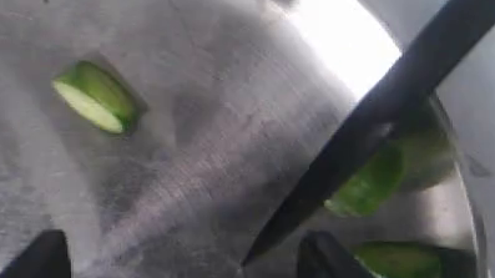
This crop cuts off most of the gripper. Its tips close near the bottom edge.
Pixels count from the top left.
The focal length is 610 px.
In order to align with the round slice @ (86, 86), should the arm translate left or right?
left
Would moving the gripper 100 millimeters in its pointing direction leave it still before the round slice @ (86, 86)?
no
